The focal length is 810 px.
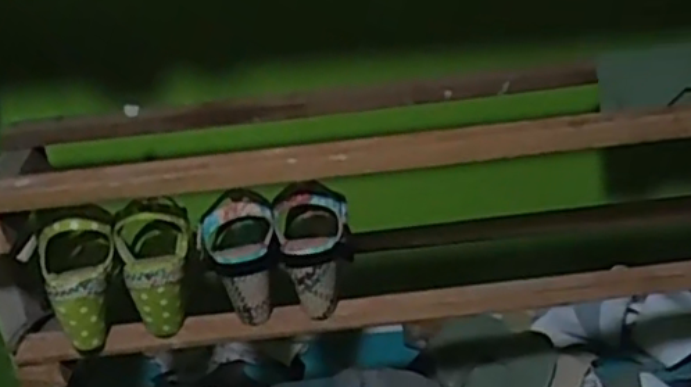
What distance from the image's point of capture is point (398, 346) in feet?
4.096

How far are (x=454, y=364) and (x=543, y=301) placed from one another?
0.233m

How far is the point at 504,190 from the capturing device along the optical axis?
1062 millimetres

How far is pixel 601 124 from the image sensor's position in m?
0.832

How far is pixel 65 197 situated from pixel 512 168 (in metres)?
0.539

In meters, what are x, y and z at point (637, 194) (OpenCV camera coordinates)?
(0.427, 0.002, 1.177)

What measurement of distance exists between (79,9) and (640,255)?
0.883 metres

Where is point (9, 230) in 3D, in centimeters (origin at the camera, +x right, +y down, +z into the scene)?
(-35.5, 4.0, 85.6)

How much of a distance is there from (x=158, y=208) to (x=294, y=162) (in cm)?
17.0

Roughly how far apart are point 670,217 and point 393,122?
407mm

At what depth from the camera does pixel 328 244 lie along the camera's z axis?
0.882 meters

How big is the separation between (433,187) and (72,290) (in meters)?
0.449

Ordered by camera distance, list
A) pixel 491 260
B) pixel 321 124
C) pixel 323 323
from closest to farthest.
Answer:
pixel 323 323 < pixel 321 124 < pixel 491 260

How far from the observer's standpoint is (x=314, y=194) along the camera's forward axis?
88.4cm

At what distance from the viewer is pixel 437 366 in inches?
43.48

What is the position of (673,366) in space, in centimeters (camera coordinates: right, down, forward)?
(46.6, 24.7, 113.8)

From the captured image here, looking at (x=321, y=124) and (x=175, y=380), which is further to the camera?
(x=175, y=380)

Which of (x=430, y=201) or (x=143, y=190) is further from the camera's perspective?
(x=430, y=201)

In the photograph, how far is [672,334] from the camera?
1.172m

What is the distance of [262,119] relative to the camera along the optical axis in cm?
97.2

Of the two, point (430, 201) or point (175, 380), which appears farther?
point (175, 380)

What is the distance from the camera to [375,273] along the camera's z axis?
1.132 meters

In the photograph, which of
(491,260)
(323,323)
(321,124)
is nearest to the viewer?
(323,323)
